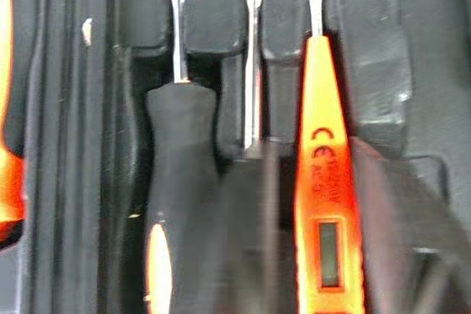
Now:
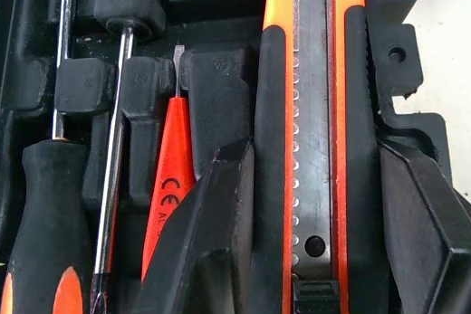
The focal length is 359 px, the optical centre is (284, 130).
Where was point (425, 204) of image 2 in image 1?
on the gripper
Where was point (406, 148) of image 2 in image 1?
on the gripper
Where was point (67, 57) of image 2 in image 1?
out of view
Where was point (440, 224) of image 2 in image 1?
on the gripper
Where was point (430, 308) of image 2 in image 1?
on the gripper
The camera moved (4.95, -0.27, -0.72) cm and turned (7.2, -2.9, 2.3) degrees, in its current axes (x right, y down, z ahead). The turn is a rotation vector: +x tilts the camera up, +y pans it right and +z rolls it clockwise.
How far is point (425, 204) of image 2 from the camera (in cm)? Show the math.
Match in image 1: it moves with the camera, so can't triangulate
Depth by eye ≈ 6.4 cm
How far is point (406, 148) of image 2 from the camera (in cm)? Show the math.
Match in image 1: it moves with the camera, so can't triangulate
Depth by eye ≈ 8.3 cm
